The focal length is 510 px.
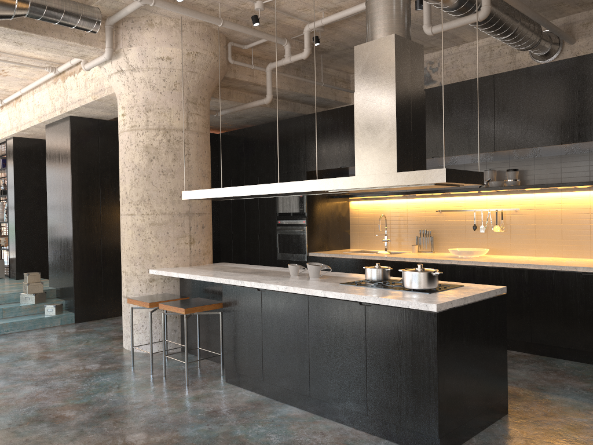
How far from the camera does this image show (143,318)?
18.9ft

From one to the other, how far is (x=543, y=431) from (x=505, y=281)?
7.58 ft

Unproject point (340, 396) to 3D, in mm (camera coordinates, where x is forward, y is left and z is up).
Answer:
(3679, -317, -1242)

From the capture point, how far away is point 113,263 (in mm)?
7890

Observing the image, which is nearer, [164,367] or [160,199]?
[164,367]

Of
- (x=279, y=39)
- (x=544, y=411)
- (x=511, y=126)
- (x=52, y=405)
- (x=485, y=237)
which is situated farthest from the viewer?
(x=485, y=237)

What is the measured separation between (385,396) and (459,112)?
373 centimetres

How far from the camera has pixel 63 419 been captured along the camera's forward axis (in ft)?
12.7

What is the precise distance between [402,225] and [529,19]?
3.28 metres

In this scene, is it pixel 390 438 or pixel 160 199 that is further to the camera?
pixel 160 199

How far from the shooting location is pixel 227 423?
12.3 feet

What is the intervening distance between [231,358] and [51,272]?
15.8 ft

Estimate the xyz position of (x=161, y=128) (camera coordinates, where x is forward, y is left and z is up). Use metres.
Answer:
(5.73, 1.50, 1.04)

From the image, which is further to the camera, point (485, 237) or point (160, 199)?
point (485, 237)

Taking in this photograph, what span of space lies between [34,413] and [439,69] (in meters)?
6.33

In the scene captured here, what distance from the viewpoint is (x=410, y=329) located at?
3250mm

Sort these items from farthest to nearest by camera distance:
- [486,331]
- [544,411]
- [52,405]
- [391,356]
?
[52,405] > [544,411] > [486,331] > [391,356]

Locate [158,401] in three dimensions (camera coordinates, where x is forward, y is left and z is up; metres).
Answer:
(4.23, 1.14, -1.47)

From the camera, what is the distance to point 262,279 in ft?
14.8

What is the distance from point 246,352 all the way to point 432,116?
362cm

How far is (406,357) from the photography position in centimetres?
328

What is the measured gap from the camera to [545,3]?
5.65 metres

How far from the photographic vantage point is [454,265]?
6017mm
